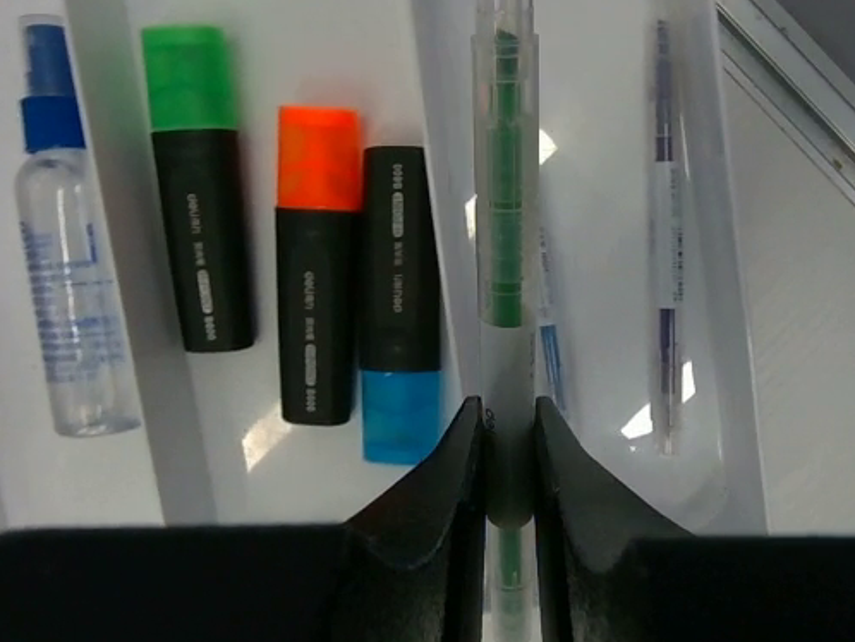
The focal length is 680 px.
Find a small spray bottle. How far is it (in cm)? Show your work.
Pixel: (67, 309)
Opposite edges: (23, 20), (101, 435)
Size in pixels = √((101 − 23)² + (435 − 20)²) = 422 px
True size ≈ 13.1 cm
Distance = focal length × true size / size in pixels = 680 × 13.1 / 422 = 21.1 cm
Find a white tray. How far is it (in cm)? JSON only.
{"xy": [721, 347], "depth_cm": 22.2}
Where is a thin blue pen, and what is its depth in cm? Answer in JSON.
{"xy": [667, 225], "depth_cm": 22.6}
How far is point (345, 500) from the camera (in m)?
0.244
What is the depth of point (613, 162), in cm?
22.8
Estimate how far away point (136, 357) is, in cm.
21.3
